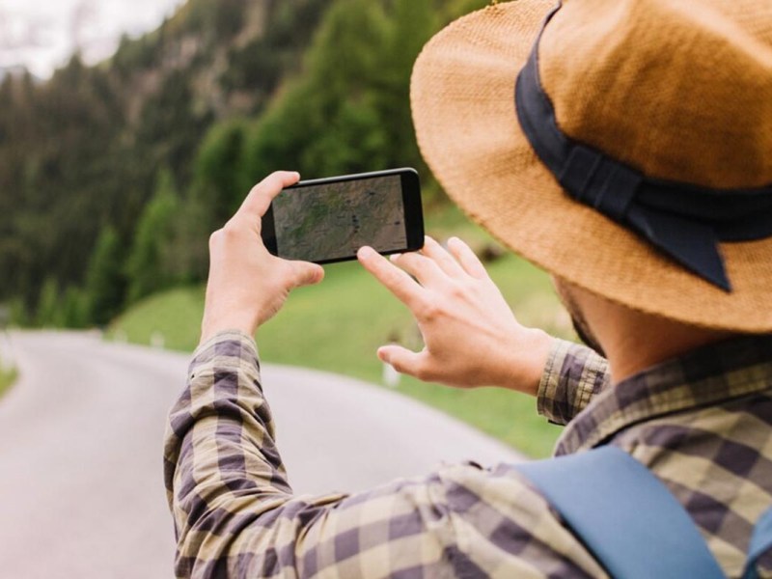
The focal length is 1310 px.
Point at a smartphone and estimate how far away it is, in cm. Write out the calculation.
Pixel: (346, 217)
Endpoints: (261, 229), (420, 206)
Apparent size = √((420 - 261)² + (229 - 206)²) = 161 px
Actual size ≈ 13.6 cm
Distance from the camera = focal length · actual size / apparent size = 1310 · 13.6 / 161 = 110.7 cm
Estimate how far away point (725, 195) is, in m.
0.860
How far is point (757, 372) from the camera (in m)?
0.857
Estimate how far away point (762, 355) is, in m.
0.865
